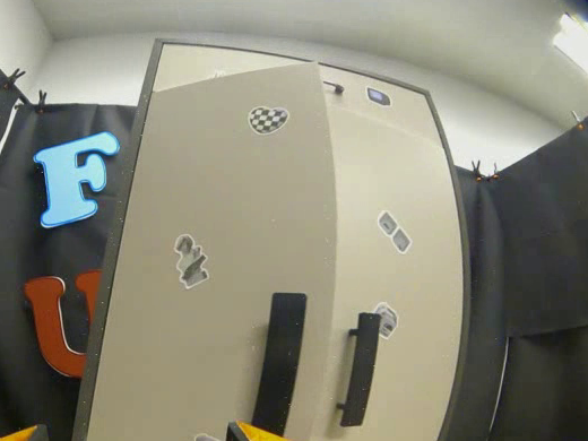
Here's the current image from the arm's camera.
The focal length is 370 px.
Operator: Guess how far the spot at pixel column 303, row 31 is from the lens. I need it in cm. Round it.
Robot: 189cm
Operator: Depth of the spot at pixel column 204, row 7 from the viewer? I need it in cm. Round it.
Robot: 169cm
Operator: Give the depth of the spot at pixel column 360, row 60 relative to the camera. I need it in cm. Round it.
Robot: 198cm
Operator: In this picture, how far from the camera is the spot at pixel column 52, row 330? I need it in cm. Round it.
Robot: 71cm
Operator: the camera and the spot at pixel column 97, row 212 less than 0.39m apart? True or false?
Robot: False
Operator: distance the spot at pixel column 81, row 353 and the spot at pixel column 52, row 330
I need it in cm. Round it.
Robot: 11cm
